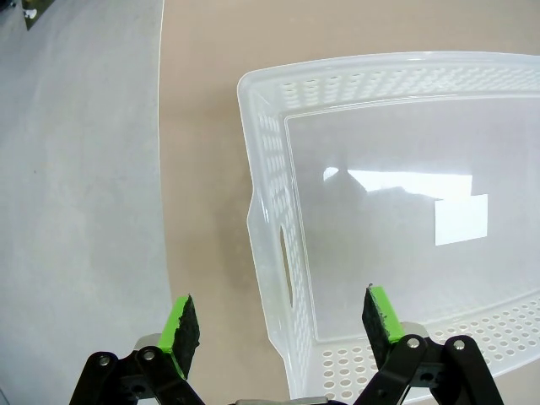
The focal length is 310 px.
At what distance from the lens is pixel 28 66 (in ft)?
3.47

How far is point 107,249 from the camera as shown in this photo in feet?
3.76

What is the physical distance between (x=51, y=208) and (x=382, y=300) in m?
1.49

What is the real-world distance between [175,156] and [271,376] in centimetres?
21.1

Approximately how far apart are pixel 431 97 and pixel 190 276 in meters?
0.23

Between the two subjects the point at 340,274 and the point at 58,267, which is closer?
the point at 340,274

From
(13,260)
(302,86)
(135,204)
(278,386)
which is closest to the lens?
(302,86)

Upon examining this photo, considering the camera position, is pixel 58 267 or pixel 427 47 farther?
pixel 58 267

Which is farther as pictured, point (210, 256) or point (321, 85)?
point (210, 256)

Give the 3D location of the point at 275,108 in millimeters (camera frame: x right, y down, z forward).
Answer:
(4, -63, 189)

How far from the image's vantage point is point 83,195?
112.1 cm

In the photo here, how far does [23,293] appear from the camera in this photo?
4.318ft

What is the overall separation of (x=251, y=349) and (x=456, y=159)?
0.23m

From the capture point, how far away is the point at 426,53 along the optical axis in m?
0.12

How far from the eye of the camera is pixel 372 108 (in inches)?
7.85

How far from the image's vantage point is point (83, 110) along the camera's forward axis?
105.6 cm

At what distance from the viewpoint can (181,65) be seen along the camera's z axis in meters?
0.21

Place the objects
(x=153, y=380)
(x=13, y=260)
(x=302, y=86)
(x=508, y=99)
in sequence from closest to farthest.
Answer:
(x=153, y=380) < (x=302, y=86) < (x=508, y=99) < (x=13, y=260)

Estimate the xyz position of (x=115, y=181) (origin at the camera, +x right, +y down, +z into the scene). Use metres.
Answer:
(-0.603, -0.098, 1.088)

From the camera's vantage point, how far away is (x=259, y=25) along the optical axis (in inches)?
7.77

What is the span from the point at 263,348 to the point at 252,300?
0.158ft

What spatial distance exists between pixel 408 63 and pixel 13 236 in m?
1.87

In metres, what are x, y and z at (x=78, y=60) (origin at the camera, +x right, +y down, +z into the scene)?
(-0.814, -0.626, 1.018)
